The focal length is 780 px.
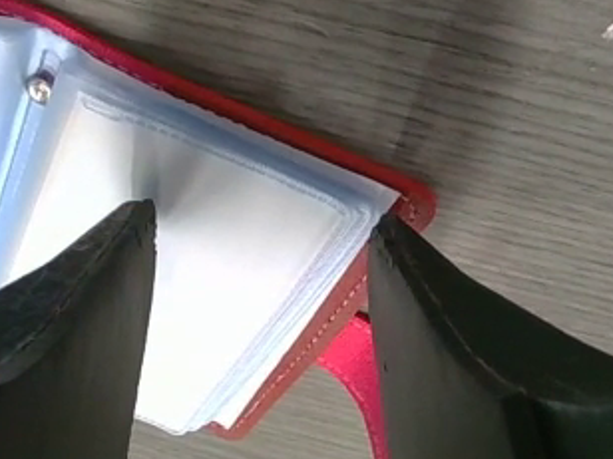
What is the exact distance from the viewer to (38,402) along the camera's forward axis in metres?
0.078

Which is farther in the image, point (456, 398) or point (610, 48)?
point (610, 48)

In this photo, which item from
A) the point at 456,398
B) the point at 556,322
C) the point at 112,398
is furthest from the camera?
the point at 556,322

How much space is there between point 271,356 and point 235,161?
0.190 ft

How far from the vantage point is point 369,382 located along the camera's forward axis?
19.6 centimetres

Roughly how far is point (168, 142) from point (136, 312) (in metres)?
0.033

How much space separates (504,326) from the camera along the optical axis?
91 millimetres

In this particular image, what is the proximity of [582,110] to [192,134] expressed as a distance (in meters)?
0.070

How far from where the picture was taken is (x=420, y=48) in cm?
13.2

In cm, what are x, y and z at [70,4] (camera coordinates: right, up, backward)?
(-4.2, 4.0, -13.5)

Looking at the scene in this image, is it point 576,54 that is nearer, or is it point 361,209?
point 576,54

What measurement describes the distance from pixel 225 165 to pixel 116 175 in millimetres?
23

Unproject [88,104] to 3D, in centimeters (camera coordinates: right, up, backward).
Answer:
(-4.1, 2.3, -14.2)

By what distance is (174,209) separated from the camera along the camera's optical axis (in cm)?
15.6

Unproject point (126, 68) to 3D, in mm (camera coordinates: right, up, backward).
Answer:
(-33, 30, -141)

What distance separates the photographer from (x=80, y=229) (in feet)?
0.535

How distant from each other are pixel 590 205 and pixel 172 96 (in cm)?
8.2

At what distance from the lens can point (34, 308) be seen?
9.3 cm

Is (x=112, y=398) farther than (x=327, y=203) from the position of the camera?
No

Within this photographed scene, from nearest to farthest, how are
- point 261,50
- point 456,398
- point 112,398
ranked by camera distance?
point 456,398
point 112,398
point 261,50

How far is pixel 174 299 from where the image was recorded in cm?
17.4

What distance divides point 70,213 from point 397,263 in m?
0.077

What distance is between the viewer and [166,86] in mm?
143
